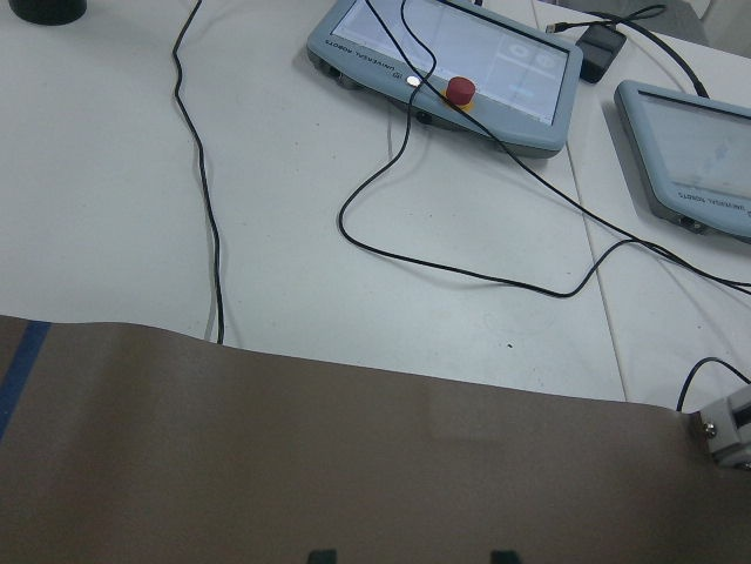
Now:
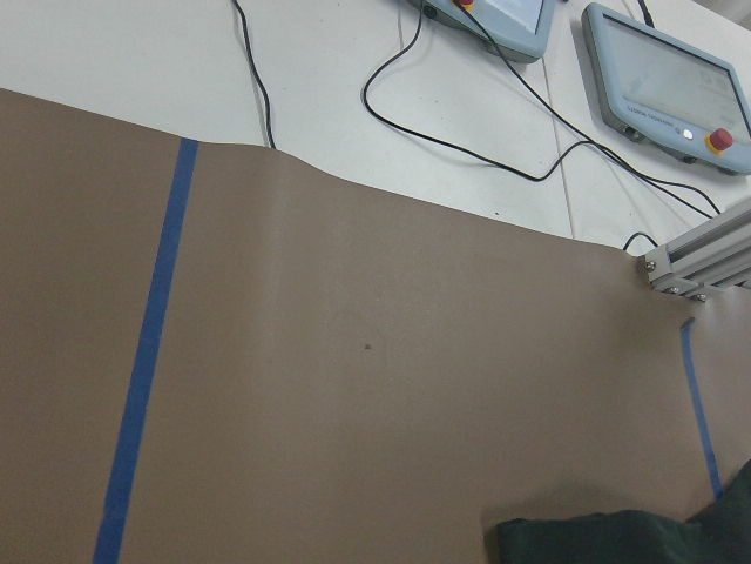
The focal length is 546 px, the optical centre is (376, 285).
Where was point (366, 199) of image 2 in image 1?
[275, 375]
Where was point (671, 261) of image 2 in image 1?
[738, 425]
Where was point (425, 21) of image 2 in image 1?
[419, 128]
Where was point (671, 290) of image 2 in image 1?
[747, 466]
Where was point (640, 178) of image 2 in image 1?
[708, 278]
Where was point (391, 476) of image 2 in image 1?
out of view
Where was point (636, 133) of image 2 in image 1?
[695, 223]
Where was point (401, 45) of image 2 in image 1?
[390, 157]
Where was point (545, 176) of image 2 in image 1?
[575, 290]
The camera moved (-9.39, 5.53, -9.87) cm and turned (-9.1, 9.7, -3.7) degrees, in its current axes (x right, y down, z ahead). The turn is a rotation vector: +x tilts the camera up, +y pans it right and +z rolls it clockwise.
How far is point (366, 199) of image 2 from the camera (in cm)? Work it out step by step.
Same point in image 1: (275, 375)
Lens distortion: small
With the camera's turn undone = (275, 375) rotated by (9.1, -9.7, 3.7) degrees = (174, 280)
Disparity in x = 174 - 366 = -192 px
Pixels from centre = 174 - 376 = -202 px
Depth = (focal length * move right - pixels from centre * move ahead) / disparity = (546 * (-9.39) - (-202) * (-9.87)) / (-192) = (-5126.94 - 1993.74) / (-192) = -7120.68 / (-192) = 37.1 cm
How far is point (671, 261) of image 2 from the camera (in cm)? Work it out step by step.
Same point in image 1: (738, 425)
Lens distortion: small
With the camera's turn undone = (738, 425) rotated by (9.1, -9.7, 3.7) degrees = (604, 345)
Disparity in y = 345 - 261 = 84 px
Pixels from centre = 345 - 285 = 60 px
Depth = (focal length * move down - pixels from centre * move ahead) / disparity = (546 * 5.53 - 60 * (-9.87)) / 84 = (3019.38 - (-592.2)) / 84 = 3611.58 / 84 = 43.0 cm
